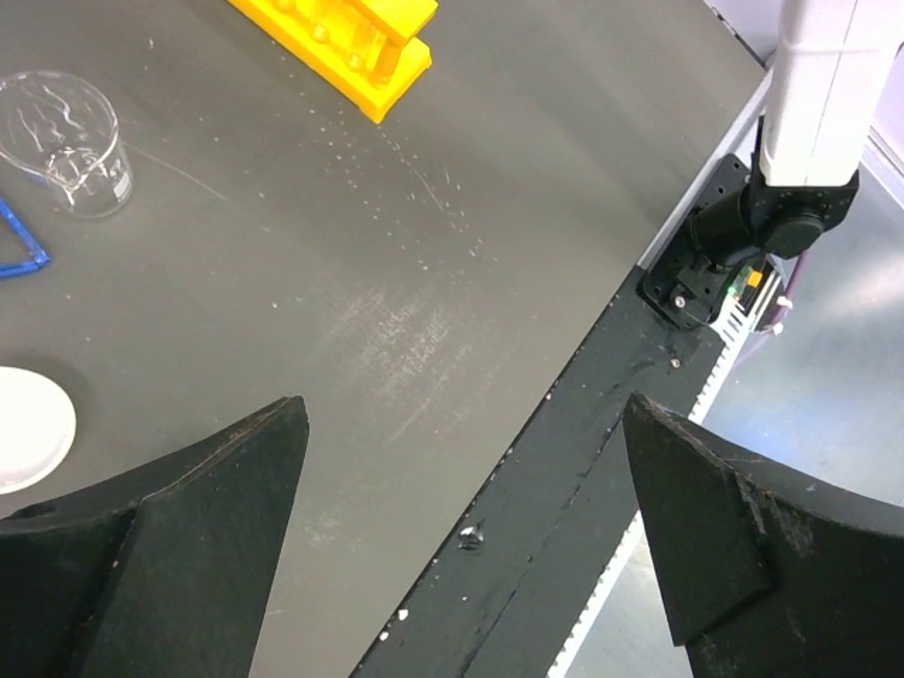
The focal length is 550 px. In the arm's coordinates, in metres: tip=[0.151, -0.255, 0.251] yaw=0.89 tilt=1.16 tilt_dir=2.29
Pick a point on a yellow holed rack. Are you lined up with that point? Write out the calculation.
Yellow holed rack: at (359, 43)
Where the gripper would land, going straight down: (339, 453)
Error right in the image ~ -0.010 m, after correcting for the viewing angle (in raw pixels, the point is right of the landing spot)
Error up in the image ~ 0.275 m
Image right, in the arm's axes = (cos(yaw), sin(yaw)) = (cos(0.89), sin(0.89)) = (0.629, 0.777)
Image up, in the arm's axes = (-sin(yaw), cos(yaw)) = (-0.777, 0.629)
Move = error right * image right + error up * image up = -0.010 * (0.629, 0.777) + 0.275 * (-0.777, 0.629) = (-0.220, 0.165) m
Target = tip + move = (0.151, -0.255) + (-0.220, 0.165) = (-0.069, -0.090) m
Length of the move = sqrt((-0.220)**2 + 0.165**2) = 0.275 m
Lined up (within 0.02 m)? 0.275 >= 0.02, so no
